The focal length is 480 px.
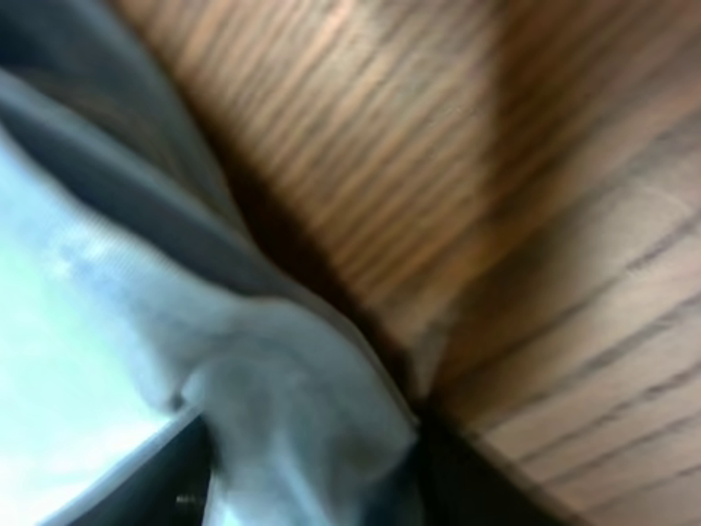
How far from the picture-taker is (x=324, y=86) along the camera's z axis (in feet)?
0.223

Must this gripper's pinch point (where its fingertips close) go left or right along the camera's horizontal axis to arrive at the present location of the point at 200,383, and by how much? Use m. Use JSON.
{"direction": "left", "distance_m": 0.021}

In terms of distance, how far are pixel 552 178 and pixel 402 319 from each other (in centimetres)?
3.3

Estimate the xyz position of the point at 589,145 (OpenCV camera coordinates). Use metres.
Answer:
(0.032, -0.016, 0.065)

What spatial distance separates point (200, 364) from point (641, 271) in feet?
0.242

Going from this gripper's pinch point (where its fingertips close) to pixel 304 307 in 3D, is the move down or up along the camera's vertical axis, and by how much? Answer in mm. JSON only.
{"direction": "up", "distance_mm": 27}

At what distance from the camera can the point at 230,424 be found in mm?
87

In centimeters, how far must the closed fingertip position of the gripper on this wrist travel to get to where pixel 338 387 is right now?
1.6

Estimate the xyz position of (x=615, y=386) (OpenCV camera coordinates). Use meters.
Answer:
(0.045, 0.021, 0.083)

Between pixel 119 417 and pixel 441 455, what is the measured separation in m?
0.072

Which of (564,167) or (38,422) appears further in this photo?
(38,422)

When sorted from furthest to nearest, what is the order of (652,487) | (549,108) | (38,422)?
(38,422), (652,487), (549,108)

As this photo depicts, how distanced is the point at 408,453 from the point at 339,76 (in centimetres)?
6.8

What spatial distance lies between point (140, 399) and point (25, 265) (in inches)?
1.38

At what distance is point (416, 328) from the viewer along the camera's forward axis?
8.5cm

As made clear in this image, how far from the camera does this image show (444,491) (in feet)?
0.234

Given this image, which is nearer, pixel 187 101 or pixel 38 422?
pixel 187 101

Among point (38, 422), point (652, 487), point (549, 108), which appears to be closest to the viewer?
point (549, 108)

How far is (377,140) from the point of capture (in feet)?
0.231

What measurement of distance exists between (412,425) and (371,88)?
0.200ft

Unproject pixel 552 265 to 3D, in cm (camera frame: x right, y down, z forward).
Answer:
(3.1, 0.0, 7.5)

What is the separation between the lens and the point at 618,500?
96 mm

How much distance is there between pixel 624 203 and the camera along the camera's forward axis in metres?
0.068

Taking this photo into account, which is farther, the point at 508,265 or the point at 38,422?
the point at 38,422

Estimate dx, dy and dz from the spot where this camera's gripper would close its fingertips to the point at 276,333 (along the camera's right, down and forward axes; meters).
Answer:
(-0.006, -0.022, -0.014)

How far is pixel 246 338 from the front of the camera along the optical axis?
3.22 inches

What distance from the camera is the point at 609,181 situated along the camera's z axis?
0.067 meters
